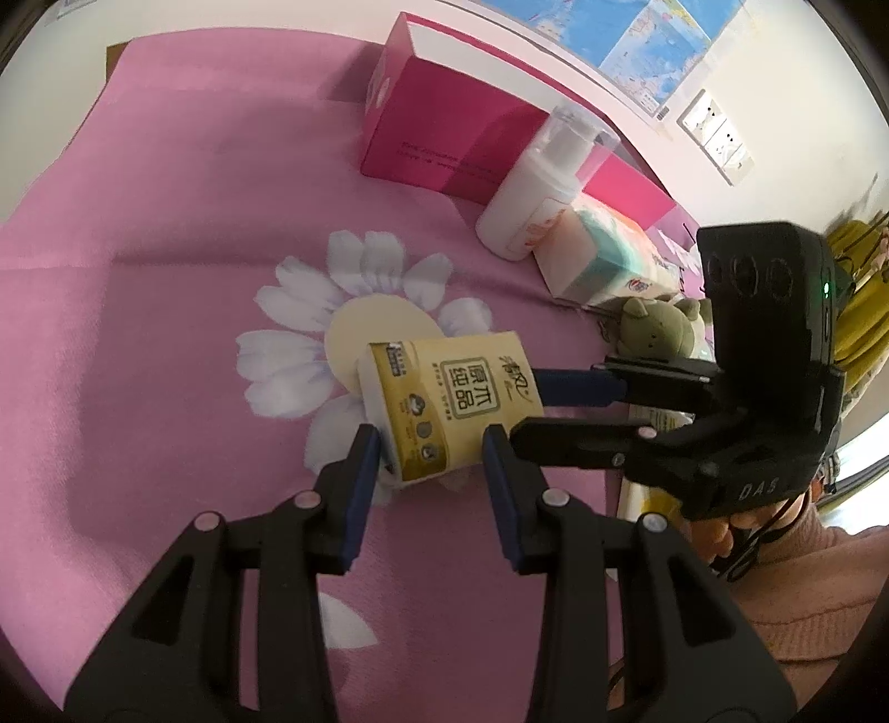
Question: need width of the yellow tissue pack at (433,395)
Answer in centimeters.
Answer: 5.1 cm

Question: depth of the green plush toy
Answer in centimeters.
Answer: 19.5 cm

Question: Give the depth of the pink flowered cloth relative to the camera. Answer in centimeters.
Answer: 13.1 cm

